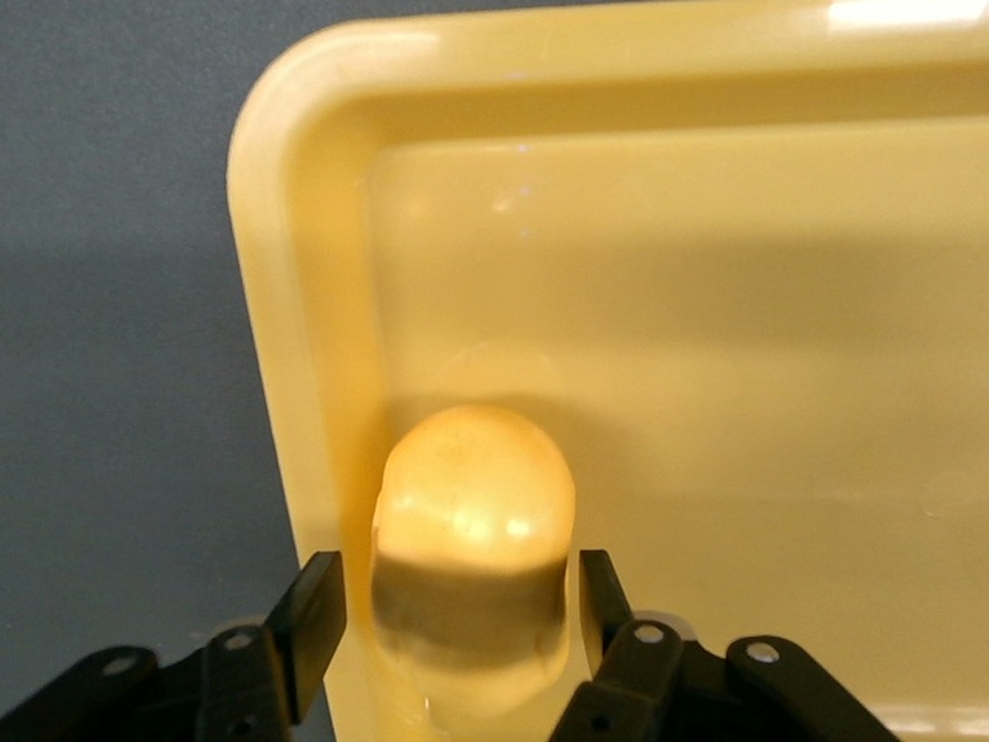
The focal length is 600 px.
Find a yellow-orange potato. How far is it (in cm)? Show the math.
Position in the image: (472, 495)
Edge pixels: (463, 691), (480, 407)
Size in the image = √((480 − 463)² + (691 − 407)²) = 285 px
Physical size ≈ 7.1 cm
Depth = focal length × physical size / size in the image = 600 × 7.1 / 285 = 14.9 cm
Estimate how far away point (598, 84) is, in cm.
13.5
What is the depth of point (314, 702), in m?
0.231
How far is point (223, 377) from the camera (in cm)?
18.5
